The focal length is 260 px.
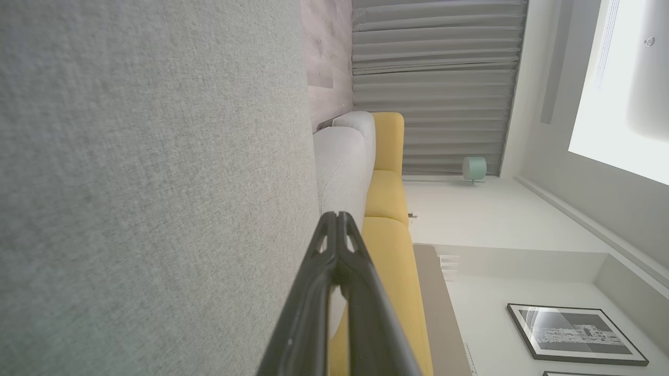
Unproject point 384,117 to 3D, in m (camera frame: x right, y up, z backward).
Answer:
(0.541, 0.891, -2.755)

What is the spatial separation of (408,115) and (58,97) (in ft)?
12.171

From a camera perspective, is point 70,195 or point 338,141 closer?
point 70,195

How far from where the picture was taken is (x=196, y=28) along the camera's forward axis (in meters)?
0.146

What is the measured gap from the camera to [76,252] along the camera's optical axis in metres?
0.093

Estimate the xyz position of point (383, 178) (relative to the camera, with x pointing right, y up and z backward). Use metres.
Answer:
(0.485, 0.213, -2.556)

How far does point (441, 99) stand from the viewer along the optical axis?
10.841 feet

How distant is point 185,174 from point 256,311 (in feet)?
0.439

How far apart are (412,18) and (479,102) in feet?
4.384

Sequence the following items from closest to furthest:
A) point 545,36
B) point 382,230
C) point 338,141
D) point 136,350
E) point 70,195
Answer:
1. point 70,195
2. point 136,350
3. point 338,141
4. point 382,230
5. point 545,36

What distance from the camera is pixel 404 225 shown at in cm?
170.8

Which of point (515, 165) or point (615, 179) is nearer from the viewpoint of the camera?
point (615, 179)

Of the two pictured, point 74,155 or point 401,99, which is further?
point 401,99

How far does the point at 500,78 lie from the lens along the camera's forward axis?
3.092 m

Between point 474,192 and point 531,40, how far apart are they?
183.2 centimetres

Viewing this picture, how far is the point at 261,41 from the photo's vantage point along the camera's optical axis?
0.220 meters

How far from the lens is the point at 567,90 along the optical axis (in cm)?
252.9

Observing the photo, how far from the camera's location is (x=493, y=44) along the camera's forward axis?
297.8cm

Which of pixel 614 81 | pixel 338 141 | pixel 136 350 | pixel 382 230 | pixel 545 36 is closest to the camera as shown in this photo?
pixel 136 350

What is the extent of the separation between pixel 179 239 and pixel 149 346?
5.4cm

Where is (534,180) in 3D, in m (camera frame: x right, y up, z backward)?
(2.400, 0.230, -3.002)

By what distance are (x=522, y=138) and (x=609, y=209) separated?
1458 millimetres

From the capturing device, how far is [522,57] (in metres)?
2.858
